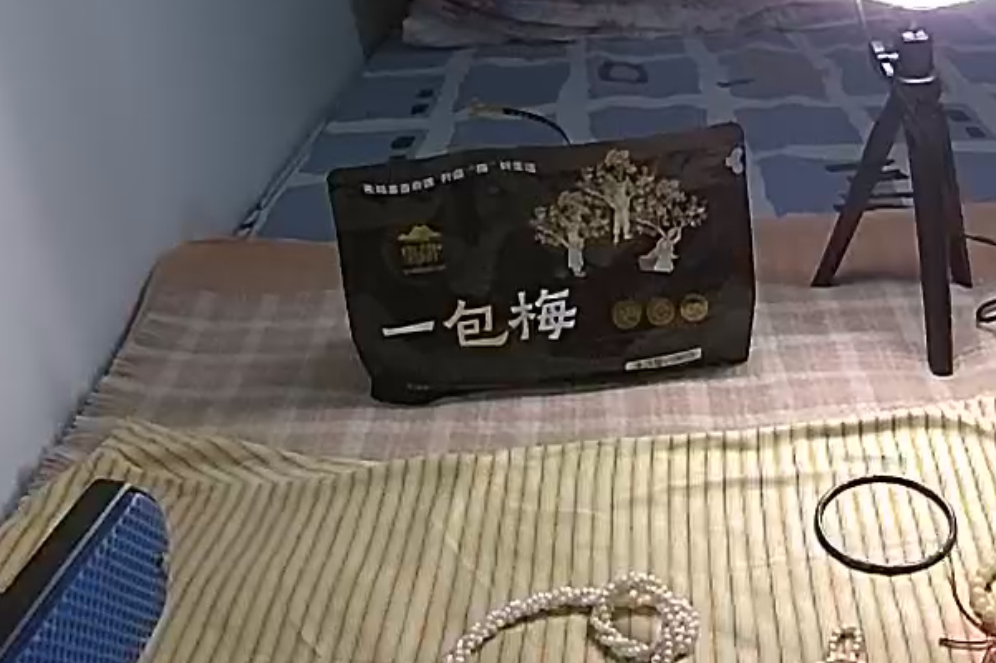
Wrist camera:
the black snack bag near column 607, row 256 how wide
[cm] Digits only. 14.3
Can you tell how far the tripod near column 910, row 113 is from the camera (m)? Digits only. 0.590
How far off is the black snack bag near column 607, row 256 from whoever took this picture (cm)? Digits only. 58.5
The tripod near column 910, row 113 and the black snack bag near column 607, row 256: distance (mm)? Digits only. 201
